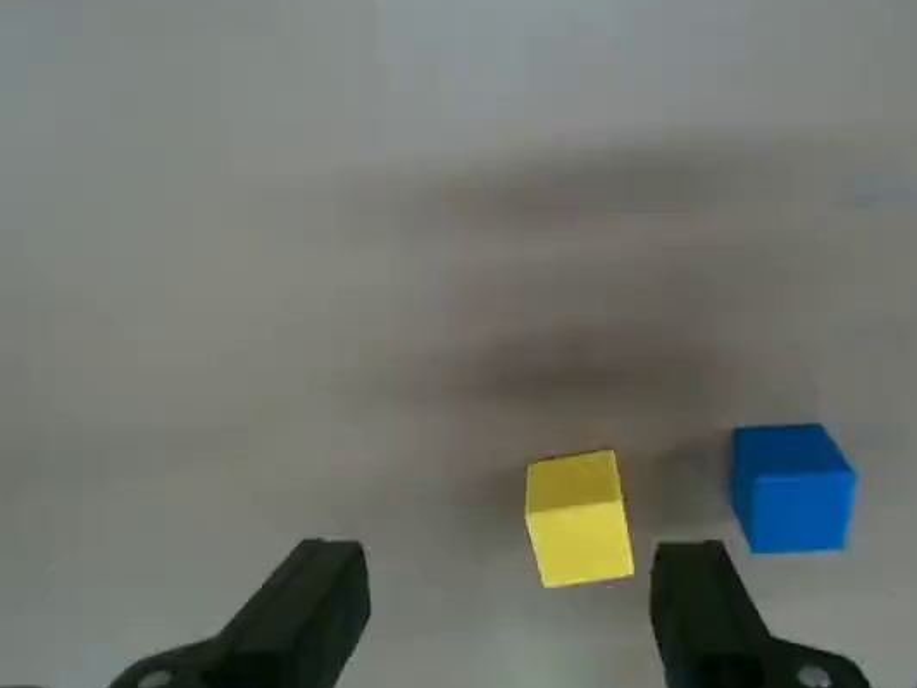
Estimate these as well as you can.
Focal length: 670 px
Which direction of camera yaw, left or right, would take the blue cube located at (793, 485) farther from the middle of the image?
left
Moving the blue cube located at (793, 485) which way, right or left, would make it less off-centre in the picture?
left
